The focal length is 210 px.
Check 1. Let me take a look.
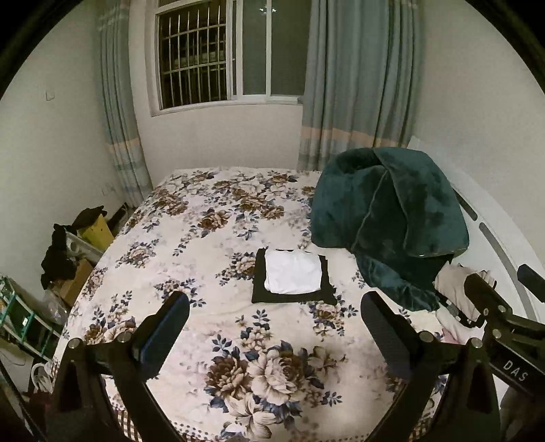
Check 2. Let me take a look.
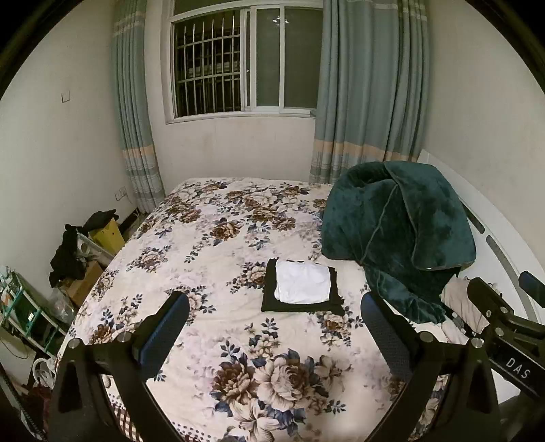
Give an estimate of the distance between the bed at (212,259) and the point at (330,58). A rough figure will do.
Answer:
About 1515 millimetres, straight-line.
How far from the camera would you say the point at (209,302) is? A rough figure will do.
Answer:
Maybe 754 millimetres.
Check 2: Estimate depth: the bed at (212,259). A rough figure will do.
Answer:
The depth is 942 millimetres.
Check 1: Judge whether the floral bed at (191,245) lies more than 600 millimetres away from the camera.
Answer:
Yes
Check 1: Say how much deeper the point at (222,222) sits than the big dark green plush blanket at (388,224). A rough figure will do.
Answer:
About 212 millimetres further away.
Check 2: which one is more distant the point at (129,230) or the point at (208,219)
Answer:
The point at (129,230) is deeper.
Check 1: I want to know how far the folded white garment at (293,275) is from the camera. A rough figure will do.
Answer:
758 millimetres from the camera.
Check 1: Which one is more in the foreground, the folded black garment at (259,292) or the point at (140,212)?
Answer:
Closer: the folded black garment at (259,292)
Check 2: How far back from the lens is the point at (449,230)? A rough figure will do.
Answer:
Somewhere near 714 millimetres.
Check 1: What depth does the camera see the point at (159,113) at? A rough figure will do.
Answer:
The camera is 1494 millimetres from the point at (159,113).
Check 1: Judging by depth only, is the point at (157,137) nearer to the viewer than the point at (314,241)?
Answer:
No
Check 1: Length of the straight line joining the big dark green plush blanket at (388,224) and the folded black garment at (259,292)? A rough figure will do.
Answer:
They're about 641 millimetres apart.
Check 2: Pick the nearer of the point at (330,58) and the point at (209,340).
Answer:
The point at (209,340) is closer to the camera.
